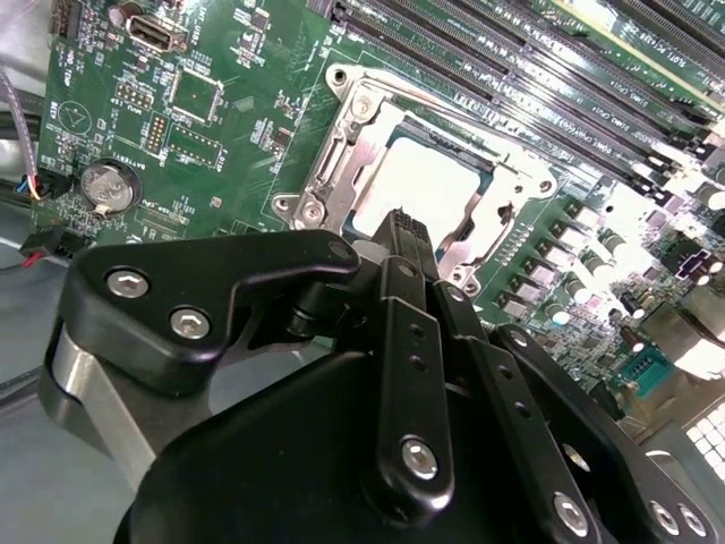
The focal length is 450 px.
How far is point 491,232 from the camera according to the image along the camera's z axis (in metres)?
0.183

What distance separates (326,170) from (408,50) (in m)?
0.052

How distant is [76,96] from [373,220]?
12.1cm

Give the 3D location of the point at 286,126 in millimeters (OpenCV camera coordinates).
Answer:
(-29, -55, 172)

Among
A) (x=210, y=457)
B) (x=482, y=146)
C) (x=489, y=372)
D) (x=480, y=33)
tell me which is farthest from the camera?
(x=482, y=146)

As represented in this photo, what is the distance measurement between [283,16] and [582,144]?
0.121 meters

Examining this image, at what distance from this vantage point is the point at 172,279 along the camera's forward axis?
0.258 feet

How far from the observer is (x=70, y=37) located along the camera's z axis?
15.4 cm

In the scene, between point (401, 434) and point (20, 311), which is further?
point (20, 311)

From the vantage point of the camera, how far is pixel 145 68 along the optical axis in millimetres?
160

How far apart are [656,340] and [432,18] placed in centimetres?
17.7

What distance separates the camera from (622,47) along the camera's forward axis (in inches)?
6.14

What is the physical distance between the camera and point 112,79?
0.163 meters

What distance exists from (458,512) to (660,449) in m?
0.204

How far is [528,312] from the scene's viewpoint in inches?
8.55

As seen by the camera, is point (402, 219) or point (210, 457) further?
point (402, 219)

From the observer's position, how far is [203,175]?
182 millimetres

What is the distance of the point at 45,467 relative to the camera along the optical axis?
13.0cm

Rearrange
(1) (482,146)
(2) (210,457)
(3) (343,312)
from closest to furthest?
1. (2) (210,457)
2. (3) (343,312)
3. (1) (482,146)

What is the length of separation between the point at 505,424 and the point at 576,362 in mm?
180

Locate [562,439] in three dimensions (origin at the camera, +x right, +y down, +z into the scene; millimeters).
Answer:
(46, 39, 101)

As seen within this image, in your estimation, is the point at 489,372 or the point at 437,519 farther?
the point at 489,372

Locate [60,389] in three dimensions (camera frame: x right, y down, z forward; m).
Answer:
(-0.052, 0.021, 0.077)
